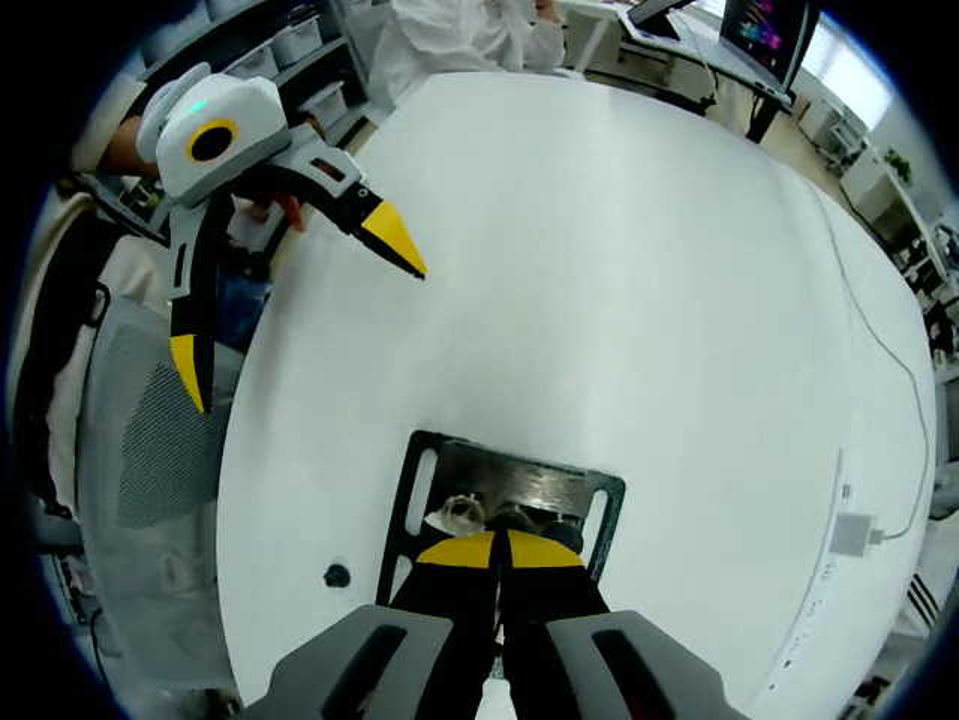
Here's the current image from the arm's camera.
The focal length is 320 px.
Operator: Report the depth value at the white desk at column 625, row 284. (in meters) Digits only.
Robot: 0.209
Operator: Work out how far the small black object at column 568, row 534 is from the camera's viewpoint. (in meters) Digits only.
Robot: 0.119
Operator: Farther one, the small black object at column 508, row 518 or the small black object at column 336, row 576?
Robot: small black object at column 336, row 576
